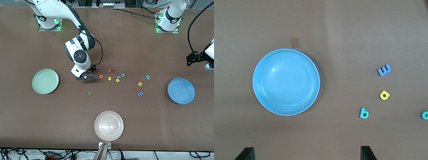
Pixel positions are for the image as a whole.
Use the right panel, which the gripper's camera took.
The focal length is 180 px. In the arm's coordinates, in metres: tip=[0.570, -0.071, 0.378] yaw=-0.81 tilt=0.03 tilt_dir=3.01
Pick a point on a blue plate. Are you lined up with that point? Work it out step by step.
Blue plate: pixel (287, 82)
Where the gripper would land: (319, 91)
Error right in the picture ≈ -0.098 m
Error up in the picture ≈ 0.026 m
Picture right, in the arm's axes = (cos(yaw), sin(yaw)) = (cos(-0.81), sin(-0.81)) = (0.689, -0.724)
Picture up, in the arm's axes = (-sin(yaw), cos(yaw)) = (0.724, 0.689)
Move = error right * picture right + error up * picture up = -0.098 * (0.689, -0.724) + 0.026 * (0.724, 0.689) = (-0.049, 0.089) m
New position = tip + move = (0.570, -0.071) + (-0.049, 0.089) = (0.521, 0.018) m
Distance to move = sqrt((-0.049)^2 + 0.089^2) = 0.102 m
Lined up (within 0.02 m)? 0.102 >= 0.02, so no
